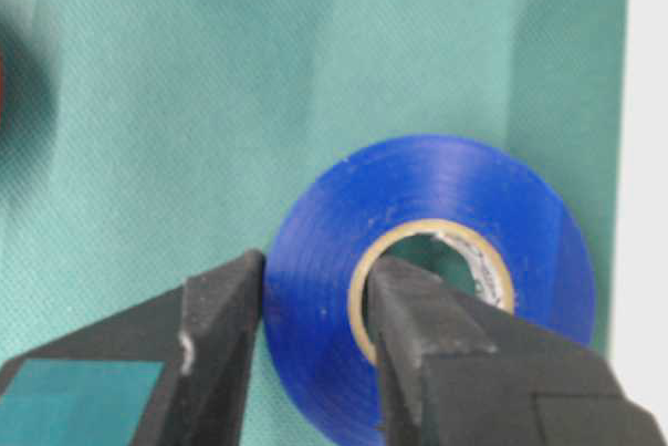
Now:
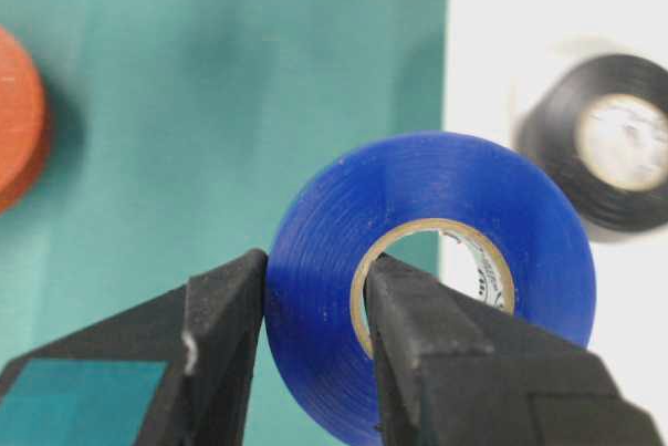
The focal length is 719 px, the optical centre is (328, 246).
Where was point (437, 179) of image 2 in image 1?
moved
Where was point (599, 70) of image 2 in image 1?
out of view
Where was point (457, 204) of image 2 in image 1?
moved
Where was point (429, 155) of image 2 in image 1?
moved
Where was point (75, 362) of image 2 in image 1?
on the gripper
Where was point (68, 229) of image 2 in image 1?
[37, 250]
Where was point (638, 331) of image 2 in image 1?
out of view
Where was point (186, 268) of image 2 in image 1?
hidden
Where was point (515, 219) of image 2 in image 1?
moved
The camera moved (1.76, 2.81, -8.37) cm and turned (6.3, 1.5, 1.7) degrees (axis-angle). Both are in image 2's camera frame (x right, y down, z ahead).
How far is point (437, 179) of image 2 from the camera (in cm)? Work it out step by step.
Match in image 1: it moved, so can't triangulate
Estimated depth ≈ 14.7 cm
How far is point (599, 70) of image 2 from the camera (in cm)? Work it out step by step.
Match in image 1: out of view, so can't triangulate
Estimated depth ≈ 27.1 cm
